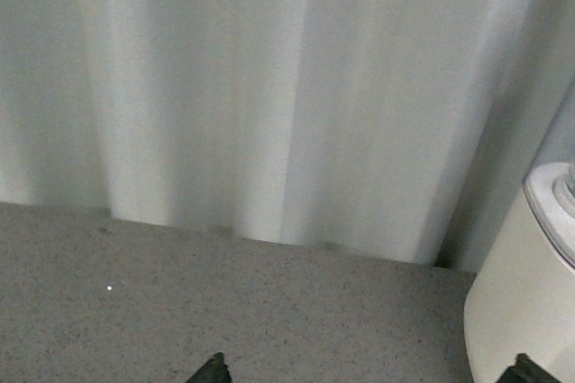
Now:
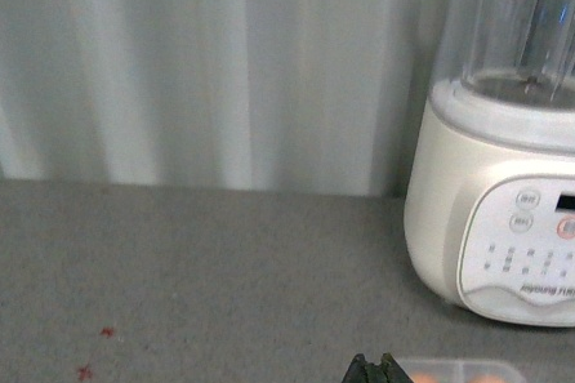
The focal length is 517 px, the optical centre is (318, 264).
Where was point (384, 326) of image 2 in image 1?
out of view
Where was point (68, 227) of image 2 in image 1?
[58, 283]
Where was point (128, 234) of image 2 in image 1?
[130, 300]
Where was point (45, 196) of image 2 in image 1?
[32, 230]
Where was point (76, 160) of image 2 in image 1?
[72, 185]
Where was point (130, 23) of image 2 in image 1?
[154, 41]
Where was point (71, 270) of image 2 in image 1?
[58, 355]
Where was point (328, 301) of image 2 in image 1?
out of view
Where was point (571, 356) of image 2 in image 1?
out of view
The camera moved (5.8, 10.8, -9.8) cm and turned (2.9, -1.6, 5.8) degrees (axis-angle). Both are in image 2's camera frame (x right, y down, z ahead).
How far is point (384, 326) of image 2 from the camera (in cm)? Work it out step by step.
In image 1: out of view, so can't triangulate
Depth ≈ 45.5 cm
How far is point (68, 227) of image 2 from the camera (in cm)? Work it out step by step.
In image 1: (58, 283)
Lens distortion: small
With the camera's turn undone = (58, 283) rotated by (-2.9, 1.6, -5.8) degrees = (79, 334)
Disparity in y = 334 − 227 = 107 px
Pixels from centre = 334 − 264 = 70 px
Depth = (focal length × move down − pixels from centre × move ahead) / disparity = (517 × 10.8 − 70 × (-9.8)) / 107 = (5583.6 − (-686)) / 107 = 6269.6 / 107 = 58.6 cm
